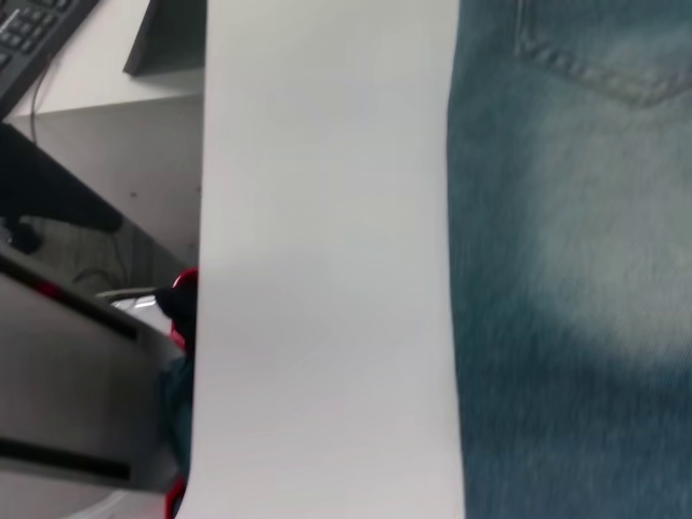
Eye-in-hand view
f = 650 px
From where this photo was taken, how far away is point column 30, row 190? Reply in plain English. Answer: Approximately 762 millimeters.
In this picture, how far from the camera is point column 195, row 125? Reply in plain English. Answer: I'd say 715 millimeters.
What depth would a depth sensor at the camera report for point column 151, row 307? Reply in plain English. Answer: Point column 151, row 307 sits about 828 millimeters away.
